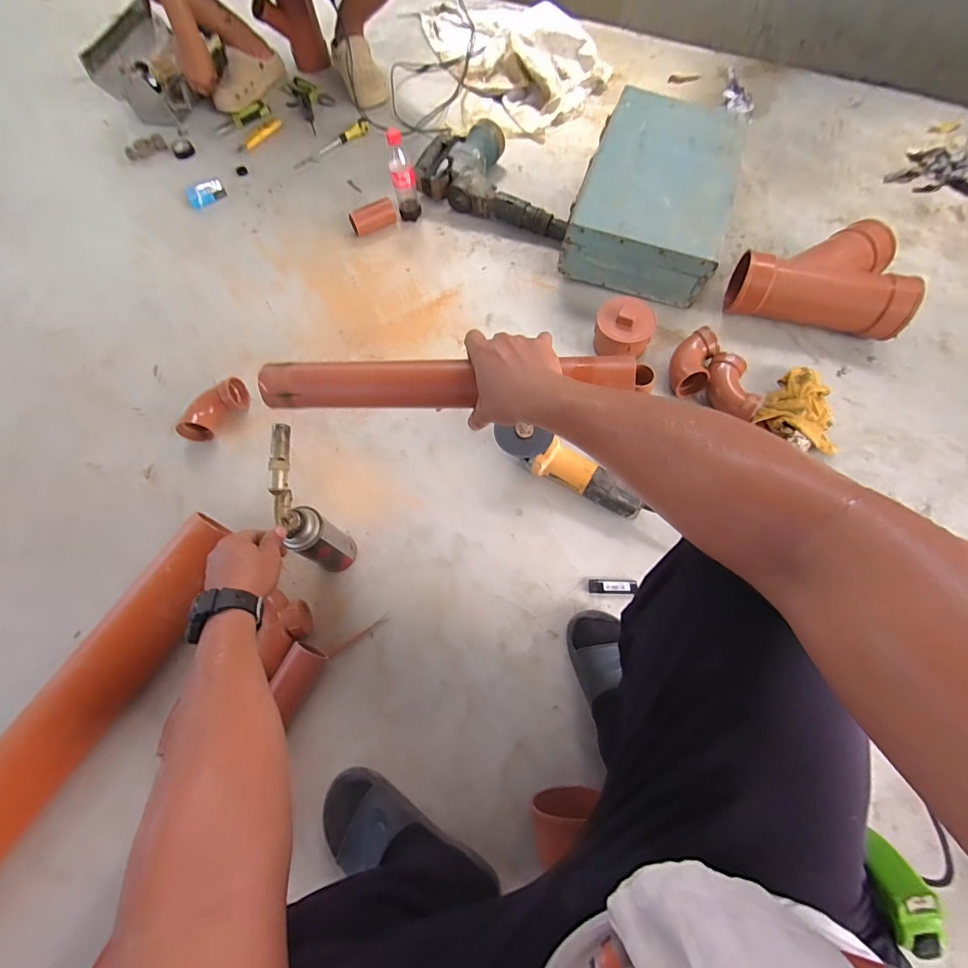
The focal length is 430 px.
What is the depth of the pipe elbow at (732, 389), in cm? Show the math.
Endpoints: (733, 354), (733, 416)
Real size ~ 11.7 cm
Apparent size = 416 - 354 = 62 px
Depth = focal length * real size / apparent size = 430 * 11.7 / 62 = 81.1 cm
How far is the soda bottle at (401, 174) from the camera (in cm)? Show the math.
Endpoints: (392, 127), (412, 222)
Real size ~ 22.5 cm
Apparent size = sqrt((412 - 392)**2 + (222 - 127)**2) = 97 px
Depth = focal length * real size / apparent size = 430 * 22.5 / 97 = 99.7 cm
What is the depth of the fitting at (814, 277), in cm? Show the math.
Endpoints: (739, 259), (924, 295)
Real size ~ 37.6 cm
Apparent size = sqrt((924 - 739)**2 + (295 - 259)**2) = 188 px
Depth = focal length * real size / apparent size = 430 * 37.6 / 188 = 86.0 cm
